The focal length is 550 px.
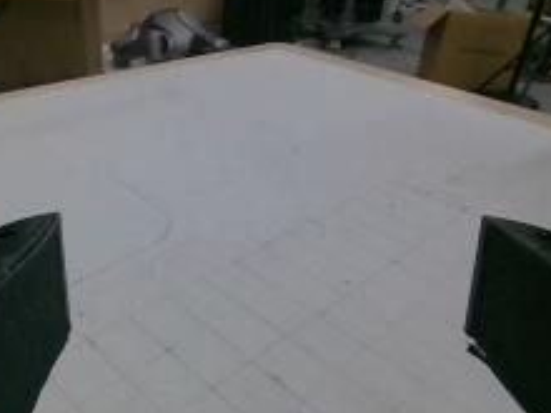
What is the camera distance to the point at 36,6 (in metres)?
2.029

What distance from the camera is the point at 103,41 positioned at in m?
2.616

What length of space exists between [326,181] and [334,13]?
12.082 feet

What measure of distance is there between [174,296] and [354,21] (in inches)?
147.98

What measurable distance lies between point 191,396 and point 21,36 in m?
2.269

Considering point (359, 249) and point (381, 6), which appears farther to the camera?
point (381, 6)

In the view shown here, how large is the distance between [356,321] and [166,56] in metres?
2.415

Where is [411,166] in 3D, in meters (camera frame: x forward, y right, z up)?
(0.368, 0.088, 0.026)

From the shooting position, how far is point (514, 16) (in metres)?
2.669

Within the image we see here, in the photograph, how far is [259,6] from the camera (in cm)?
237.5

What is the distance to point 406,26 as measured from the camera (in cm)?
385.7

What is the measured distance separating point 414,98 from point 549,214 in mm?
204

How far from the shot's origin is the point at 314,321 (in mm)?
221

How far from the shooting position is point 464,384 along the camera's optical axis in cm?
20.1

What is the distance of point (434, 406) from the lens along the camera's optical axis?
0.190m

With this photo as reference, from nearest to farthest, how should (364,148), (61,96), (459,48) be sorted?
(364,148) < (61,96) < (459,48)

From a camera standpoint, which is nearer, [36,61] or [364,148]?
[364,148]

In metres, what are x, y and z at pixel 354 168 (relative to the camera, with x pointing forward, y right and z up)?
(0.356, 0.049, 0.024)

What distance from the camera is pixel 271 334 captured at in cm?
21.2

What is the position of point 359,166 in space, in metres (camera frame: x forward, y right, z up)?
(0.360, 0.053, 0.026)

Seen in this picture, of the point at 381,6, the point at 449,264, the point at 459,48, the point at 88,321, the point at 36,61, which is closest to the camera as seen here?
the point at 88,321

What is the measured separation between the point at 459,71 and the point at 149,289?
276.9 centimetres

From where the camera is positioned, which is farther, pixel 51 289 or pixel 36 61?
pixel 36 61
